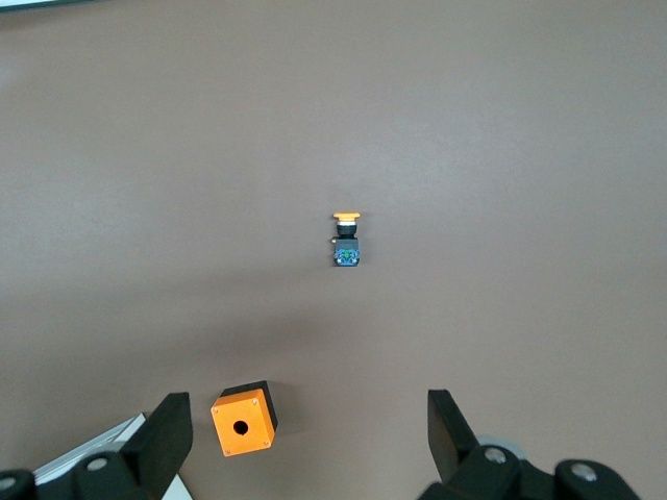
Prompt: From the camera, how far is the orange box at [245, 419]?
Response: 576 millimetres.

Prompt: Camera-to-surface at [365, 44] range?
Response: That's 575 millimetres.

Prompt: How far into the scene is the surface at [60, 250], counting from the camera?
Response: It's 625 millimetres away.

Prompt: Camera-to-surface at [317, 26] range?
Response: About 575 millimetres from the camera.

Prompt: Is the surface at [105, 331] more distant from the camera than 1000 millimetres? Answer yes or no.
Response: no

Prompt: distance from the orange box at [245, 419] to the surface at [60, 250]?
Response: It's about 389 millimetres.

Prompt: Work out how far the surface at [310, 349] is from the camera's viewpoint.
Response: Looks like 626 millimetres.

